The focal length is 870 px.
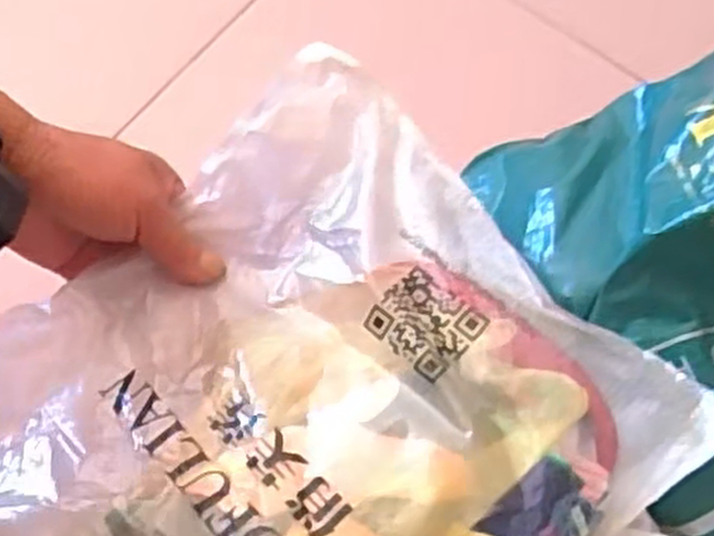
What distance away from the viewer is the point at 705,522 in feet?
1.42

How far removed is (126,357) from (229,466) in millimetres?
80

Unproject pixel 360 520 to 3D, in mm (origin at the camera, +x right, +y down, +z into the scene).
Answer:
(1, 110, 370)

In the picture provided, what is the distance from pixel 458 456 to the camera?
0.39 meters

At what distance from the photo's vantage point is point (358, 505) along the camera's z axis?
14.73 inches

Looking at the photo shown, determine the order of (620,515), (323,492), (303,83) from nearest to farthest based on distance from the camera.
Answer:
(323,492) → (620,515) → (303,83)

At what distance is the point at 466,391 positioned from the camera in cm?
40.2

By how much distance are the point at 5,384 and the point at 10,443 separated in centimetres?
2.9

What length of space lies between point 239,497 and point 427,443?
0.288ft

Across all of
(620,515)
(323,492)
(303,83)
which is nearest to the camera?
(323,492)

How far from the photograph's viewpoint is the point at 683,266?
42.4 centimetres

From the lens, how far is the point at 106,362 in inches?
16.37

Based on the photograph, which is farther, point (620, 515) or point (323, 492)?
point (620, 515)

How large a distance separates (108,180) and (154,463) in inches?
5.20

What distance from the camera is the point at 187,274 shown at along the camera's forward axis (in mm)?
440

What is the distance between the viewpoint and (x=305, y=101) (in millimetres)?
456

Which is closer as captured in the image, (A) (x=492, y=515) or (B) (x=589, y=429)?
(A) (x=492, y=515)

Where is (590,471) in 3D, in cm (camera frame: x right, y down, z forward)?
(11.0, 9.8, 41.6)

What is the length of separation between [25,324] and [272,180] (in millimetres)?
145

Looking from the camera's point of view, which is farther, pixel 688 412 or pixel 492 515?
pixel 688 412

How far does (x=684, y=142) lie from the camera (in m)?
0.44

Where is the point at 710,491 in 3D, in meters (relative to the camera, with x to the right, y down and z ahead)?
(0.173, 0.111, 0.433)

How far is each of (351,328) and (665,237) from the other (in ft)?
0.50
